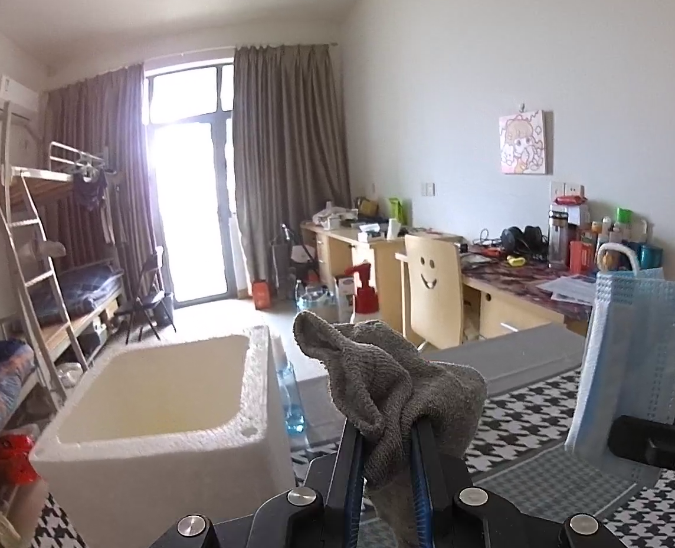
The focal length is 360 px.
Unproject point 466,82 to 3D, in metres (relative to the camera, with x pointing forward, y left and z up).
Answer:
(1.772, -0.676, 1.116)

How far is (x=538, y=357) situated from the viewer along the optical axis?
21.29 inches

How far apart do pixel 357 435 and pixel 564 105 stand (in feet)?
5.309

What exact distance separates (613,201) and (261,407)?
4.607ft

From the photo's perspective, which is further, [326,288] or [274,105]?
[274,105]

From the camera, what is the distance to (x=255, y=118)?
351.5 cm

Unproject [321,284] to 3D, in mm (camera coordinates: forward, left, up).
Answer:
(3076, 132, -83)

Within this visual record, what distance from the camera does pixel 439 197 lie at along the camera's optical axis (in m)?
2.241

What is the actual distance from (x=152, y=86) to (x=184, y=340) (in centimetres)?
412.9

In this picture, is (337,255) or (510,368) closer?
(510,368)

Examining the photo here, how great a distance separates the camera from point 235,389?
32.1 centimetres

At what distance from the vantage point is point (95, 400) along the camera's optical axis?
24.0 centimetres

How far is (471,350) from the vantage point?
0.593 metres

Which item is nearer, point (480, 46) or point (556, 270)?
point (556, 270)

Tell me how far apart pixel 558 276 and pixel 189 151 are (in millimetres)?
3643

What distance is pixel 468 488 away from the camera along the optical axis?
0.238ft

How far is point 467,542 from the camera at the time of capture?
0.192ft

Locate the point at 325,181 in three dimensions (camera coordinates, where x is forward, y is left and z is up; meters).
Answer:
(3.840, 0.139, 0.993)

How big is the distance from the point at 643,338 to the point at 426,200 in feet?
7.892

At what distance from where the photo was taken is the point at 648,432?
0.312 ft

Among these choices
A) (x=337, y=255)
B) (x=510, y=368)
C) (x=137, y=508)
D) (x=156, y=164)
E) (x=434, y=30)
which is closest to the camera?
(x=137, y=508)

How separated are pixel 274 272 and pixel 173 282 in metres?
1.151

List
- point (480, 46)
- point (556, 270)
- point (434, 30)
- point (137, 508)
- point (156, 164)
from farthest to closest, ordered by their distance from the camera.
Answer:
point (156, 164) > point (434, 30) > point (480, 46) > point (556, 270) > point (137, 508)
